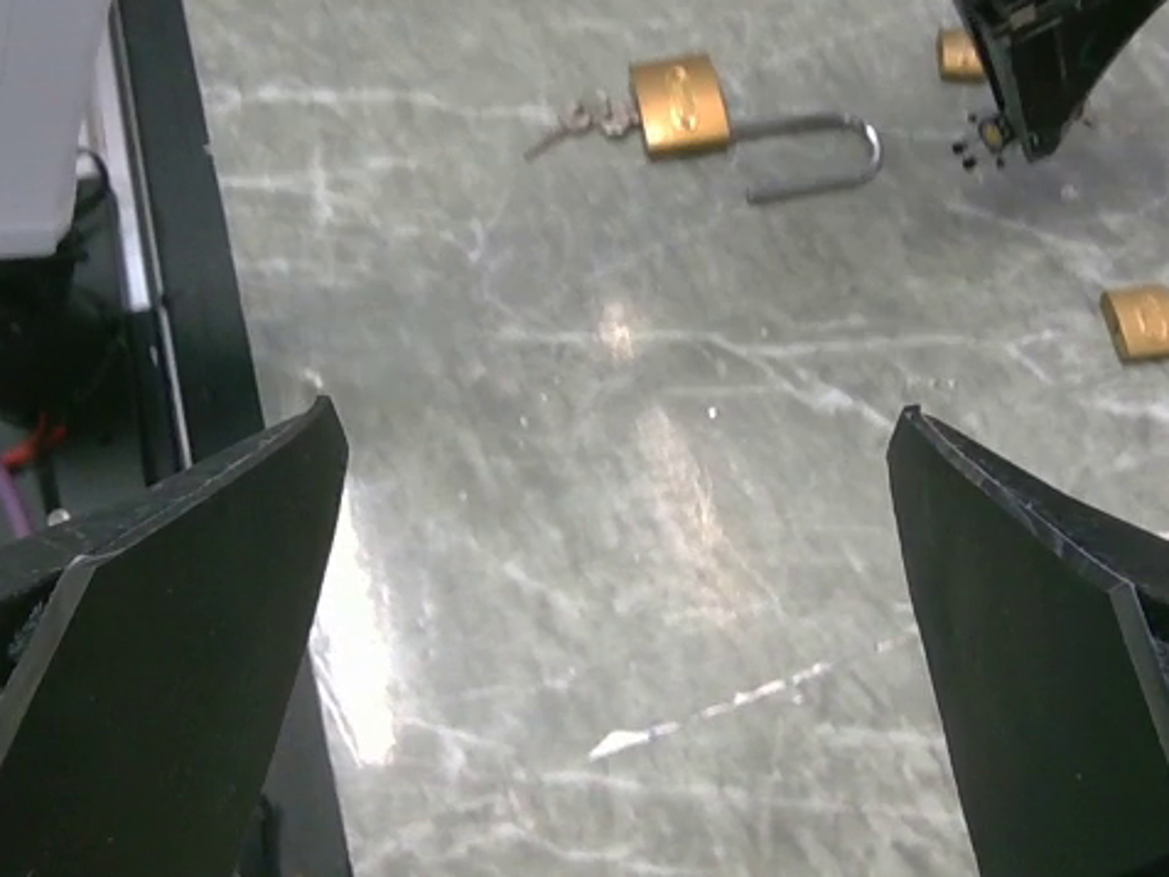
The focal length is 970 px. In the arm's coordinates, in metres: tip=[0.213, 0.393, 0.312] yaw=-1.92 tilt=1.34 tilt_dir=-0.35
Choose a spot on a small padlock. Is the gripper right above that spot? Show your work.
Small padlock: pixel (1145, 315)
Going straight down, the gripper lands at: (633, 669)
Error right in the picture ~ 0.251 m
Error up in the picture ~ 0.166 m
Picture right, in the arm's axes = (cos(yaw), sin(yaw)) = (cos(-1.92), sin(-1.92)) = (-0.342, -0.940)
Picture up, in the arm's axes = (-sin(yaw), cos(yaw)) = (0.940, -0.342)
Move = error right * picture right + error up * picture up = 0.251 * (-0.342, -0.940) + 0.166 * (0.940, -0.342) = (0.070, -0.293) m
Goal = tip + move = (0.213, 0.393) + (0.070, -0.293) = (0.283, 0.100) m
Distance to move = sqrt(0.070**2 + (-0.293)**2) = 0.301 m
Lined up (within 0.02 m)? 0.301 >= 0.02, so no
